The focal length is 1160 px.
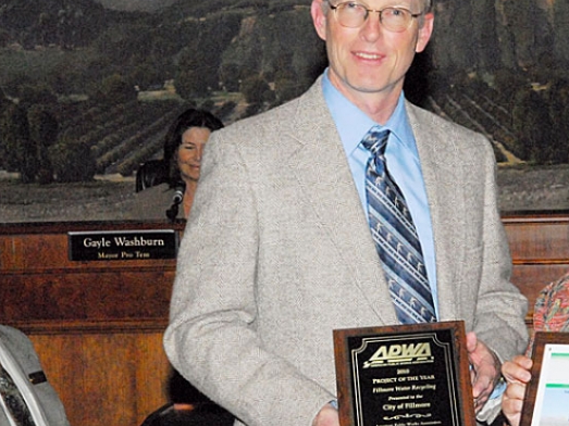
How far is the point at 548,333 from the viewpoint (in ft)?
6.42

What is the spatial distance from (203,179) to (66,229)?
2733mm

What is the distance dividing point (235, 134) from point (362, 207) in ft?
0.82

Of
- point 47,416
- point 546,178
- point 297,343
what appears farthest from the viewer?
point 546,178

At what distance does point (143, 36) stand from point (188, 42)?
340 mm

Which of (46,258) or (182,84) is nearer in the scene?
(46,258)

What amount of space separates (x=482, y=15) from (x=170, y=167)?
3.24 meters

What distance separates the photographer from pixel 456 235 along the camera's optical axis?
6.74 ft

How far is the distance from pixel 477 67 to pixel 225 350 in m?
6.65

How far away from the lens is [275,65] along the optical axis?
27.9 ft

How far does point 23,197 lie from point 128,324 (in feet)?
13.7

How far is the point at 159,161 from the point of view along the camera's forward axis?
6.85 m

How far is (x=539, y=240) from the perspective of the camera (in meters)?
4.39

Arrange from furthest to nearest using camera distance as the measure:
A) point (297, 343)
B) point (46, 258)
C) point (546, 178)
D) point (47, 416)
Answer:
point (546, 178) > point (46, 258) > point (47, 416) > point (297, 343)

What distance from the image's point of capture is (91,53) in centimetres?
863

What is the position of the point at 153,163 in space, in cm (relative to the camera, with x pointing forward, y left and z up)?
(689, 77, 29)

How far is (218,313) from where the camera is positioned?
192 cm

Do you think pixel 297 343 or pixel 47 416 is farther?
pixel 47 416

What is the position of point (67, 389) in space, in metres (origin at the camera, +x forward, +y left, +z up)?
(4.51, 0.84, -0.68)

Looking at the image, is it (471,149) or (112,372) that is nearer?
(471,149)

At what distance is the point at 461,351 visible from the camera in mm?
1858

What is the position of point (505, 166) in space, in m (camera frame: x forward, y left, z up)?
(8.13, -1.55, 0.33)

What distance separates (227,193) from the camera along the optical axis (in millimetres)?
1958
